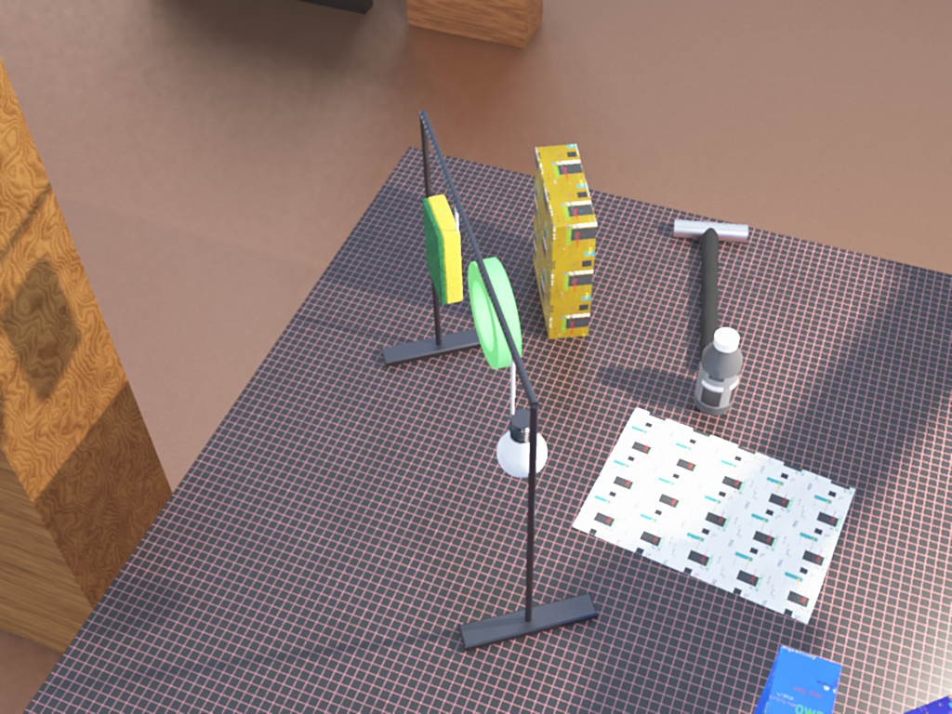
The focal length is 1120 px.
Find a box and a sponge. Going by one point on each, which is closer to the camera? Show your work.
Box: at (563, 240), depth ≈ 146.0 cm
Sponge: at (442, 249), depth ≈ 123.4 cm
Depths: 123.4 < 146.0
Closer: sponge
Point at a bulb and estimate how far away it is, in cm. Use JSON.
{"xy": [519, 446], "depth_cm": 112.9}
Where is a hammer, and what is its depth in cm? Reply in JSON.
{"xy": [709, 267], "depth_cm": 165.6}
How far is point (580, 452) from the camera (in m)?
1.471
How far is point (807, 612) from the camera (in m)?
1.312
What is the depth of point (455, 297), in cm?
129.4
